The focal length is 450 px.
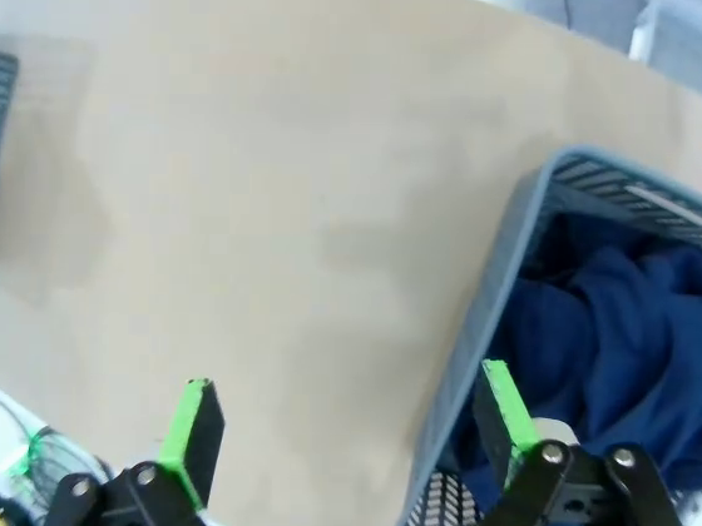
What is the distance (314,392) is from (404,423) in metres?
0.089

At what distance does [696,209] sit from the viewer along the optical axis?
22.9cm

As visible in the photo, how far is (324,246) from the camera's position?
390mm

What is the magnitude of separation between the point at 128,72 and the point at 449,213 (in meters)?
0.343

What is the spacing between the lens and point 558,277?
33.1 centimetres

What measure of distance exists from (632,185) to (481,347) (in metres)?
0.145

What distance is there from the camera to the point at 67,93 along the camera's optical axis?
41.3cm

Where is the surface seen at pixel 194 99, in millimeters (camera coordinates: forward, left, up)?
(389, 146, 151)

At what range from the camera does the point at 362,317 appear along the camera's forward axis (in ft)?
1.293

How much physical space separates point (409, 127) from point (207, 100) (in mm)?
185

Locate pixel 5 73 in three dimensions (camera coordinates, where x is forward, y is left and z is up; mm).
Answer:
(402, 417, 227)

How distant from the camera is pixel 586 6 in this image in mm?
1065

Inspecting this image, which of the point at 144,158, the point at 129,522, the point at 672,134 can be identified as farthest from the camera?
the point at 144,158

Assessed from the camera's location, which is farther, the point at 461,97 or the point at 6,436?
the point at 6,436

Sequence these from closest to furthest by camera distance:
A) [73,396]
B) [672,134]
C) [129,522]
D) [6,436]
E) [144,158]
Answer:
[129,522], [672,134], [144,158], [73,396], [6,436]

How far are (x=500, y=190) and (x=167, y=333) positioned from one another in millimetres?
342

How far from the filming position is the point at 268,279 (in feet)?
1.323

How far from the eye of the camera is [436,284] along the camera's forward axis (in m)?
0.379

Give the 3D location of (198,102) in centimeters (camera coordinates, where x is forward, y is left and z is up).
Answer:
(38.9, 14.1, 14.8)

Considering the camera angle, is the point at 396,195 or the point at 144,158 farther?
the point at 144,158

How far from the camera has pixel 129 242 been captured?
0.423 meters

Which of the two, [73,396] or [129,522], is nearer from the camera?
[129,522]

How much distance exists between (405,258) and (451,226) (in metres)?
0.047
